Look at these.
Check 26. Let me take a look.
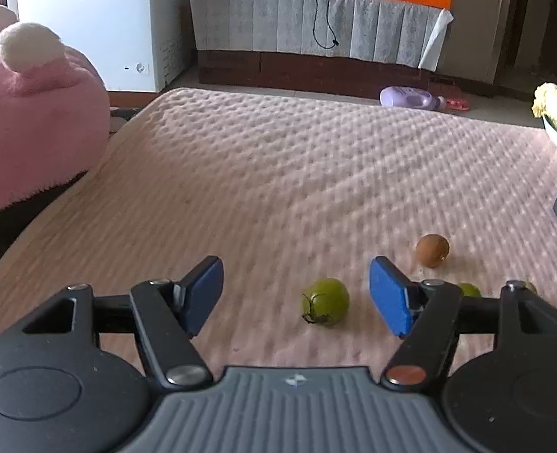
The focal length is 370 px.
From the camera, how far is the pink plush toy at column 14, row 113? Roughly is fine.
About 23 cm.
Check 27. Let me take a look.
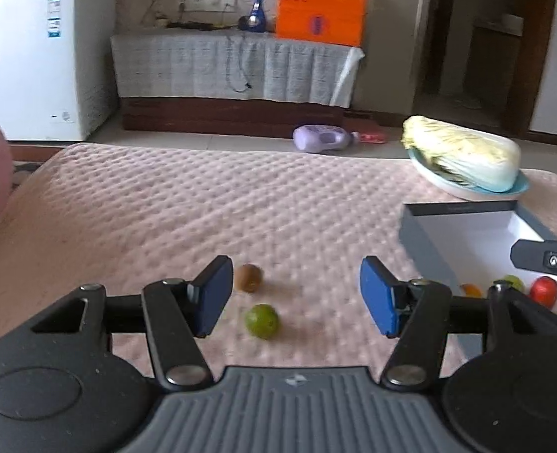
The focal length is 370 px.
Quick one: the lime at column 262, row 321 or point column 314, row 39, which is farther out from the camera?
Point column 314, row 39.
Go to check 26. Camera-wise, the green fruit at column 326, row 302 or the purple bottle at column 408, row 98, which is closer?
The green fruit.
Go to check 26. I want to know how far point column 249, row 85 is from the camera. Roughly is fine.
About 172 cm.
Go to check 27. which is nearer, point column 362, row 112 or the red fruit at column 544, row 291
The red fruit at column 544, row 291.
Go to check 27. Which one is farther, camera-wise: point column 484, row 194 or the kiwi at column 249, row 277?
Point column 484, row 194.
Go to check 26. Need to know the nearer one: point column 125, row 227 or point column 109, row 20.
Point column 125, row 227.
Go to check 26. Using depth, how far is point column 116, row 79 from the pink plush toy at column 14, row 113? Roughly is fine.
About 156 cm.
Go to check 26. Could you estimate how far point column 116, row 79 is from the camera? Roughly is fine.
About 155 cm.
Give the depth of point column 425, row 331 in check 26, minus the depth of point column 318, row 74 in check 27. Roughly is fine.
-156 cm.
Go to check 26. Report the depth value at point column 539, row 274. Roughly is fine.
About 25 cm.
